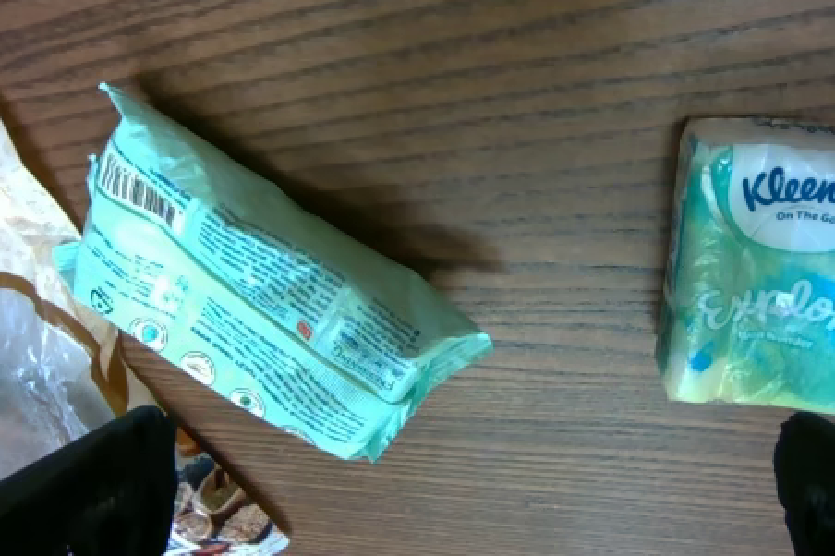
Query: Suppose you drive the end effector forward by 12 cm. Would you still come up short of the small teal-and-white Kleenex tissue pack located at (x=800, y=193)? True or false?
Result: false
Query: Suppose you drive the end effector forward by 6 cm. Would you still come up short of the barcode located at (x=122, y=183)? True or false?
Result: true
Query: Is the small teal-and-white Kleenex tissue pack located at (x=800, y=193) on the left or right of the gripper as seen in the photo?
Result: right
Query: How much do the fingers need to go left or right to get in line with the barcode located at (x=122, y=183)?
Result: left: 10.1 cm
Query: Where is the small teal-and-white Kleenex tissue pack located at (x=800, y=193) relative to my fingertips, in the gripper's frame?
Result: right: 7.0 cm, up: 2.1 cm, forward: 5.3 cm
